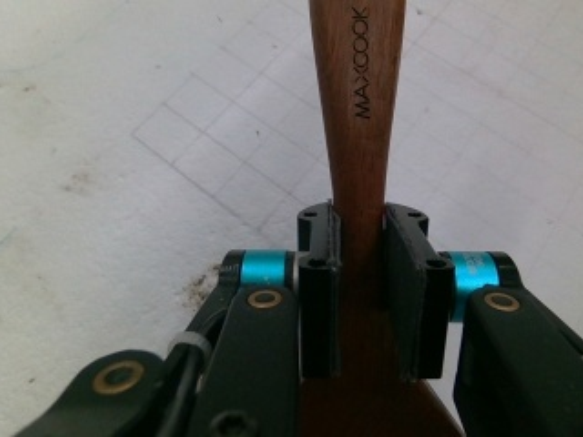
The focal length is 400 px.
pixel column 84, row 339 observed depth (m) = 0.147
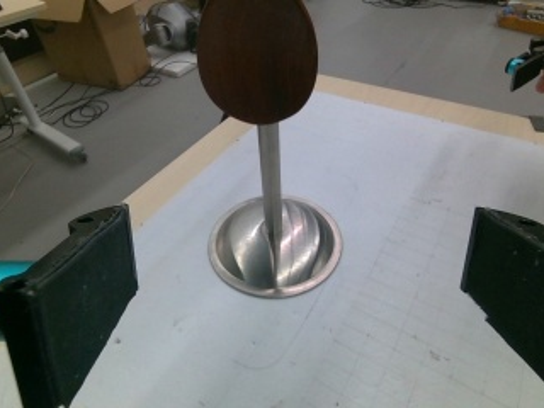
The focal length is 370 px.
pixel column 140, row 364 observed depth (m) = 0.322
